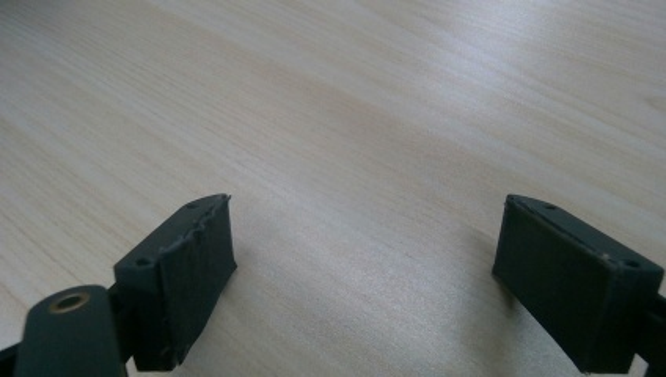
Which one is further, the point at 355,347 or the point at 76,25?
the point at 76,25

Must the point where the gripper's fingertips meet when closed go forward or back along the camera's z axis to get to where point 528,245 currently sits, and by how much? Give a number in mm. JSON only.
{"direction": "back", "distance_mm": 35}

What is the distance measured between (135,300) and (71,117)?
11.2 centimetres

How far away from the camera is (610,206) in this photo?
0.117m

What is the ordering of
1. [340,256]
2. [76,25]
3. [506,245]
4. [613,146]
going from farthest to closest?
[76,25], [613,146], [340,256], [506,245]

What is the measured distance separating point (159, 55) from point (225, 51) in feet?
0.095

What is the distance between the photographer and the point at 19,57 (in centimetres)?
14.9

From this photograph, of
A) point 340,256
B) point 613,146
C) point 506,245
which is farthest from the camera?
point 613,146

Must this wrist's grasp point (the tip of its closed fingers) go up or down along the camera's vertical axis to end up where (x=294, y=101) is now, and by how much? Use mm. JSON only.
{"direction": "up", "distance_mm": 42}

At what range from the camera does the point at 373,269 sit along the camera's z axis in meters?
0.107

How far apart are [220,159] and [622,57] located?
17.8cm

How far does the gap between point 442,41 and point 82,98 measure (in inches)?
6.12

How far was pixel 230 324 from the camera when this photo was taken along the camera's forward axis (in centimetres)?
9.9

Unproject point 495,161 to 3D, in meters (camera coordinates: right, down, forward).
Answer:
(0.060, -0.010, 0.125)

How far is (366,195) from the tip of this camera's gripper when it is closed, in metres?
0.008

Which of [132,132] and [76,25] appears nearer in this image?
[132,132]

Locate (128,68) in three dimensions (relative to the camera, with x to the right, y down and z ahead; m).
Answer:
(-0.088, -0.052, 0.146)

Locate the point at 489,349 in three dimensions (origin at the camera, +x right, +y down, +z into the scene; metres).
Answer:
(0.045, 0.046, 0.096)

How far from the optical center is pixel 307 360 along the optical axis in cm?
9.5

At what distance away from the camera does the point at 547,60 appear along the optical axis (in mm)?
149

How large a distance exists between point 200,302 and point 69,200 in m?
0.079

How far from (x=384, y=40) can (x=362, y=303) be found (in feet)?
0.379

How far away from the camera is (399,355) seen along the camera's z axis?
3.76 inches

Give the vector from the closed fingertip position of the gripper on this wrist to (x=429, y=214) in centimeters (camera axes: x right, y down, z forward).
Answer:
(2.4, 0.2, 0.3)

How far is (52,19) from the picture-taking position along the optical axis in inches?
6.30

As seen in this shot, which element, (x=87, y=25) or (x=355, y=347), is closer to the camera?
(x=355, y=347)

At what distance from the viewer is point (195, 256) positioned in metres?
0.070
